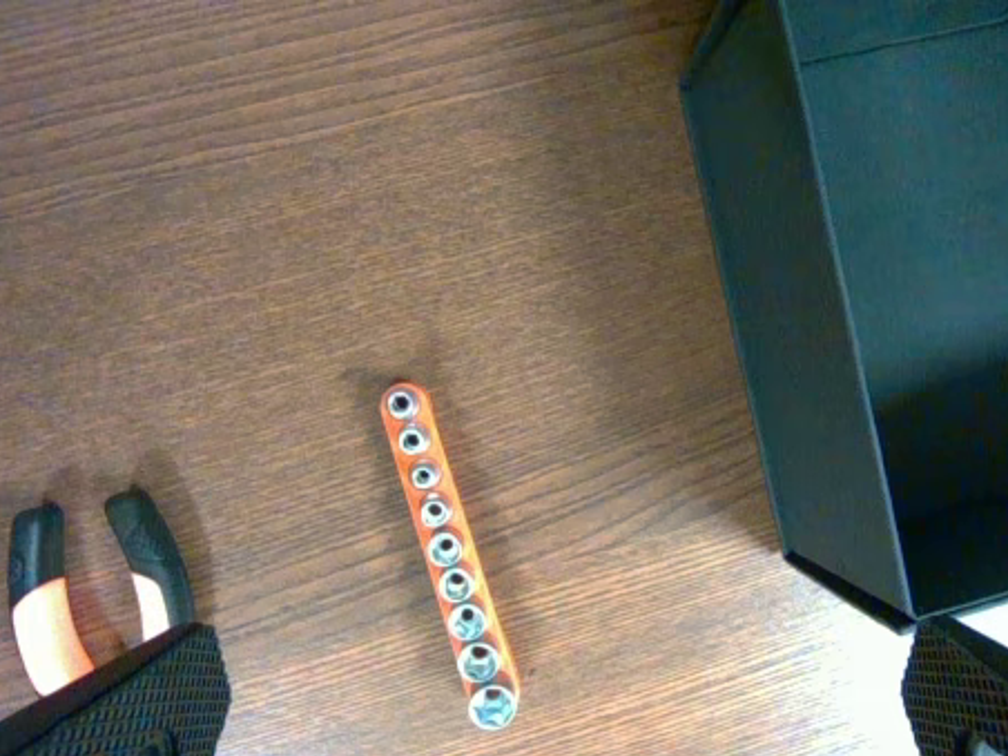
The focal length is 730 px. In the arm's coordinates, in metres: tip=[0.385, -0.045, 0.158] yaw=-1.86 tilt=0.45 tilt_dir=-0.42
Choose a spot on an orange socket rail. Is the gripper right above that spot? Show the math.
Orange socket rail: at (406, 411)
Where the gripper would land: (539, 492)
Offset right in the picture ≈ -0.044 m
Offset up in the picture ≈ 0.030 m
Picture right, in the arm's axes = (cos(yaw), sin(yaw)) = (cos(-1.86), sin(-1.86)) = (-0.285, -0.958)
Picture up, in the arm's axes = (-sin(yaw), cos(yaw)) = (0.958, -0.285)
Move = offset right × picture right + offset up × picture up = -0.044 × (-0.285, -0.958) + 0.030 × (0.958, -0.285) = (0.041, 0.034) m
New position = tip + move = (0.385, -0.045) + (0.041, 0.034) = (0.426, -0.011) m
Distance to move = √(0.041² + 0.034²) = 0.053 m
Lined up (within 0.02 m)? 0.053 ≥ 0.02, so no
